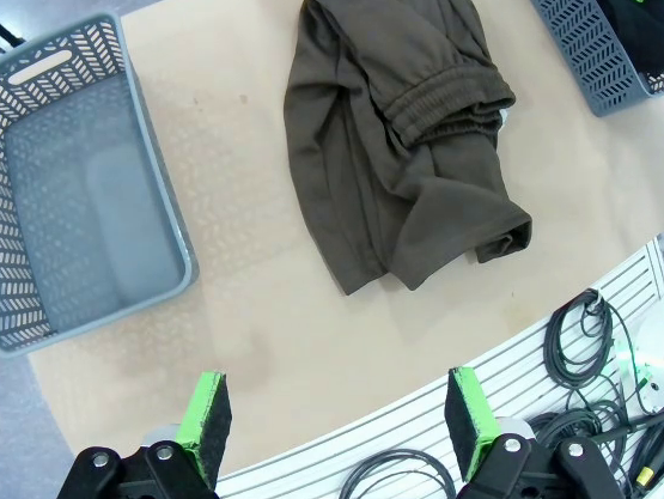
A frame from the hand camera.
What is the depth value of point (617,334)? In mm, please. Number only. 714
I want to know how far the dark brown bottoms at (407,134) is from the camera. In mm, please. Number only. 455
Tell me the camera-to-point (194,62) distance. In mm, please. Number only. 488
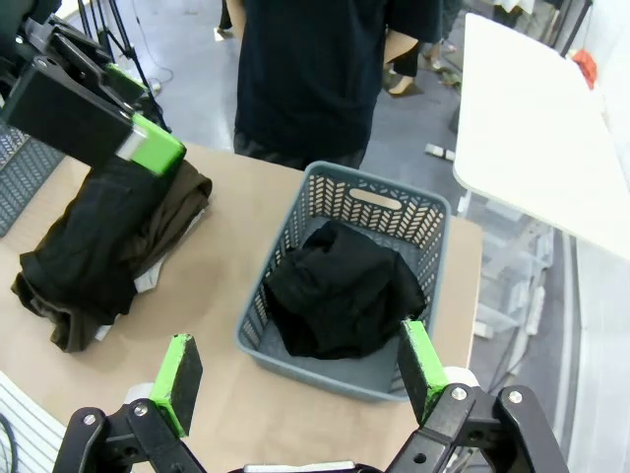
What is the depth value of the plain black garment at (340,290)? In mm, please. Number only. 419
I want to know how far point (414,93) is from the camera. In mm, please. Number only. 2338
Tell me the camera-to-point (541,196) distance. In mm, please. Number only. 714
